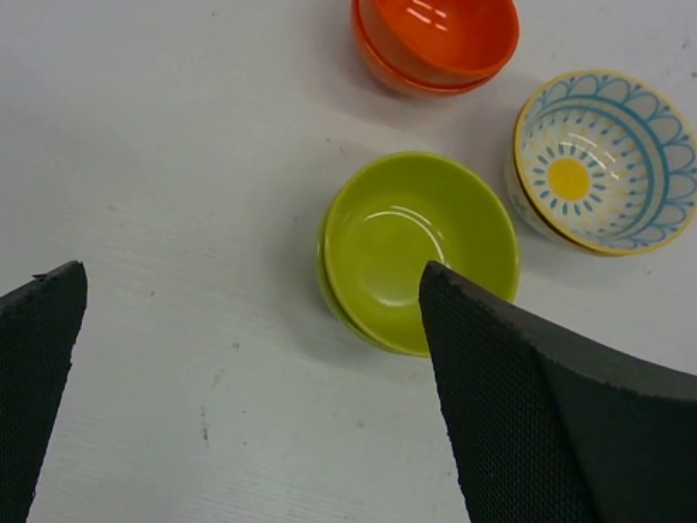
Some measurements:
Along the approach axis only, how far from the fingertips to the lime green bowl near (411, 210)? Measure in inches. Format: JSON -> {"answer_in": 5.9}
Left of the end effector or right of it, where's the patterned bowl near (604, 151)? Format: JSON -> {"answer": "right"}
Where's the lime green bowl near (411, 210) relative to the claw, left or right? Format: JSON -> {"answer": "right"}
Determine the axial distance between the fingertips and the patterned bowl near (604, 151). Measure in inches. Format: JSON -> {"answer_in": 8.5}
